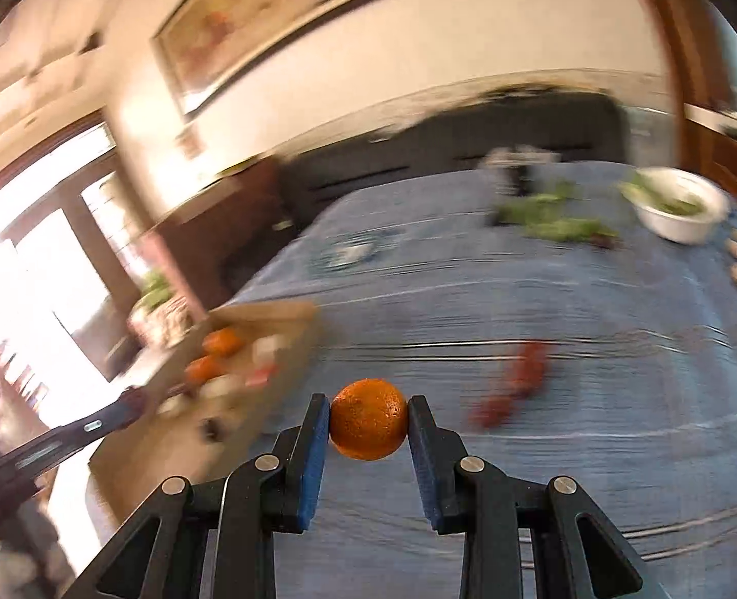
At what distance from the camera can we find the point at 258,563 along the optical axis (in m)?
0.040

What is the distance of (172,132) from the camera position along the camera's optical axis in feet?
6.884

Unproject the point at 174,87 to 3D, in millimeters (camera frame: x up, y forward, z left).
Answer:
(1782, 1765, 1573)

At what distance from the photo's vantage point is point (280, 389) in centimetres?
26.7

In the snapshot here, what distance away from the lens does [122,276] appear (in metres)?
2.541

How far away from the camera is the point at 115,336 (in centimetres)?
241.2

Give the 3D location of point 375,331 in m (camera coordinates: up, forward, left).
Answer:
(-0.033, 0.322, -0.007)

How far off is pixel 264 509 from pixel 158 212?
12.619ft

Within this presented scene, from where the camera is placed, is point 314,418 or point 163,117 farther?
point 163,117

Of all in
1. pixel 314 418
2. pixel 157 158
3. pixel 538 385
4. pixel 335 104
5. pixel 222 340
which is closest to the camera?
pixel 314 418

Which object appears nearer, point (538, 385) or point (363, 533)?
point (363, 533)

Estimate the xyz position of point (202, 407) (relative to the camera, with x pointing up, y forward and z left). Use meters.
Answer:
(-0.117, 0.297, 0.184)

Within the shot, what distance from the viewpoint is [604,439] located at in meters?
0.145

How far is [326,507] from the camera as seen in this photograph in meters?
0.179

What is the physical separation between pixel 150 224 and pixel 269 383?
3.641 m

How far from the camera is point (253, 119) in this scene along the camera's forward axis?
178.8 centimetres

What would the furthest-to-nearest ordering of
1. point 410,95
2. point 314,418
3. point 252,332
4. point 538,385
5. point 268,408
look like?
point 410,95 → point 252,332 → point 268,408 → point 538,385 → point 314,418

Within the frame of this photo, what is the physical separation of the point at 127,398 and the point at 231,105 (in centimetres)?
228.6

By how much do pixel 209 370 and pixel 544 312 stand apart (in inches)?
14.23

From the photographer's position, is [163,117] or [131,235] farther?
[131,235]

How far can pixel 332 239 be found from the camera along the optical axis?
0.580 metres

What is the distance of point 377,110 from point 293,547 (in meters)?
1.773

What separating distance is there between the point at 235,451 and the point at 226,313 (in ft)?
0.817
